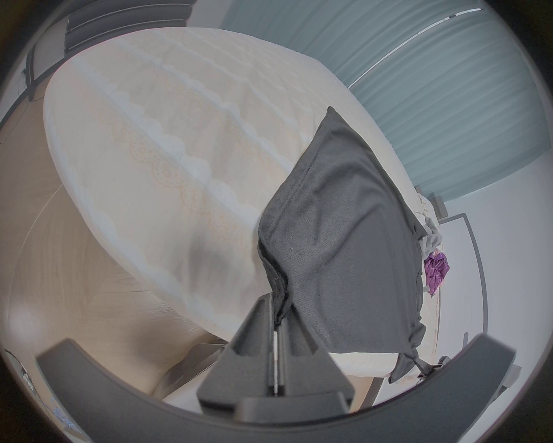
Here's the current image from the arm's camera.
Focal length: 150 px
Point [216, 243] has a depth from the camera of 9.8 cm.
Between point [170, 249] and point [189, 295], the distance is 3.3 cm.
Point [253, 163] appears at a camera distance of 13.3 cm.
